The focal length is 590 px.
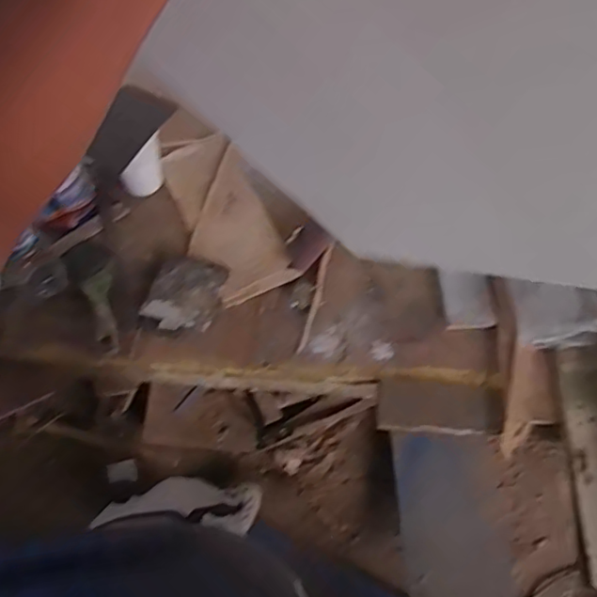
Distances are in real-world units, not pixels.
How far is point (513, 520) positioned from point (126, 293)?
116.3 centimetres

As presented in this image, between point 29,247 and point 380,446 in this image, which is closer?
point 29,247

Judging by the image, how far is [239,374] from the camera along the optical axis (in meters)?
0.81

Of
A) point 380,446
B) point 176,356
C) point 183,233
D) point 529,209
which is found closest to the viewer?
point 529,209

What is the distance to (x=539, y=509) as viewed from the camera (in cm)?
147.6

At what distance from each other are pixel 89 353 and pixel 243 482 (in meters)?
0.81

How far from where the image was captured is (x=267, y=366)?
2.630 ft

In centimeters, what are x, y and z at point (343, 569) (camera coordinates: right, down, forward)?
(11.0, 65.4, 144.9)

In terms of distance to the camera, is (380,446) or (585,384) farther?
(380,446)

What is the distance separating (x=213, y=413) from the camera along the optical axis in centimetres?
150.9

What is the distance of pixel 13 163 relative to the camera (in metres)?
0.31

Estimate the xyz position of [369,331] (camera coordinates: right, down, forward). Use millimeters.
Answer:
(100, 46, 826)

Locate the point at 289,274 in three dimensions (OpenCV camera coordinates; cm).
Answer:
(-1.4, -3.6, 85.3)

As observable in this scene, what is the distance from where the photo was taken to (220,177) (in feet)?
3.06

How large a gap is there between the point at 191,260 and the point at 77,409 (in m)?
0.80

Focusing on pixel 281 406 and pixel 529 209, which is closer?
pixel 529 209

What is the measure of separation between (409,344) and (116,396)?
0.92 m

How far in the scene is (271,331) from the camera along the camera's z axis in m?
0.83

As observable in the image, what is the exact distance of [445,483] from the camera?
142.2cm

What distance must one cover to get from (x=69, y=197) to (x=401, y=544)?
1.09 m

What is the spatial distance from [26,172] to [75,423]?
1.29m

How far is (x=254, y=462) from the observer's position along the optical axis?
1500 mm

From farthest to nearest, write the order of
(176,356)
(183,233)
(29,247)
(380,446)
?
(380,446)
(183,233)
(176,356)
(29,247)
